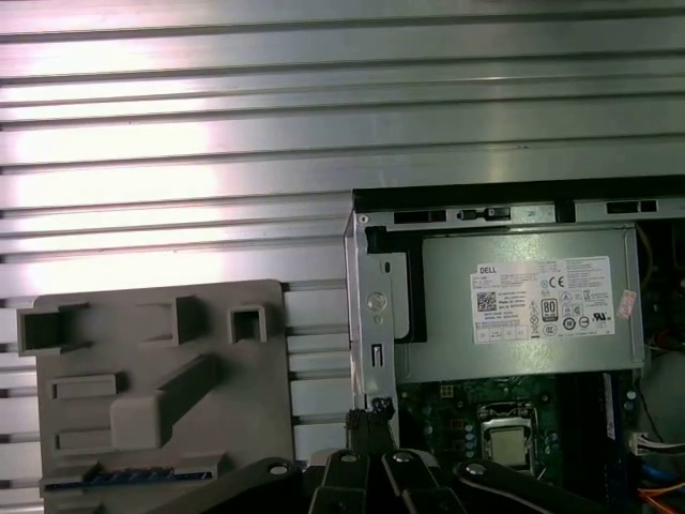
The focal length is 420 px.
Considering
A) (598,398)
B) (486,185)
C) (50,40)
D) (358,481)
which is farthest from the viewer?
(50,40)

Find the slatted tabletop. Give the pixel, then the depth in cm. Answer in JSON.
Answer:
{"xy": [322, 107], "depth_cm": 38.8}

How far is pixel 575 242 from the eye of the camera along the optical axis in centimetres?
22.6

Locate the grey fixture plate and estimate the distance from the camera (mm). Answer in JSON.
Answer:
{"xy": [162, 354], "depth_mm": 370}

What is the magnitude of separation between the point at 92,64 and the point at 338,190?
254mm

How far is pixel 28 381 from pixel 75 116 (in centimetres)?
24.3

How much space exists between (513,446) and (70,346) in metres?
0.380

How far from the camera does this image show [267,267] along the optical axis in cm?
38.2

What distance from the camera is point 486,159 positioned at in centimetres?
39.0

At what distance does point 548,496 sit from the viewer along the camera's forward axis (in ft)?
0.304

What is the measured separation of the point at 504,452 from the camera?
0.357m

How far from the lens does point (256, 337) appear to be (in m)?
0.367

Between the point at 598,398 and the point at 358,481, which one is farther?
the point at 598,398

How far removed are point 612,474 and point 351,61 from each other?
1.388 ft

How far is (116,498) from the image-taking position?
36.5cm

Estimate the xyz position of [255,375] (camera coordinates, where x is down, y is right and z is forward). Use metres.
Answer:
(0.100, -0.077, 0.372)

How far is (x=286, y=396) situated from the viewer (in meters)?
0.373

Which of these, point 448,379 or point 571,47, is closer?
point 448,379

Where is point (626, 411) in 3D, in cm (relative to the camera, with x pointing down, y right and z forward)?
(13.0, 24.6, 36.2)
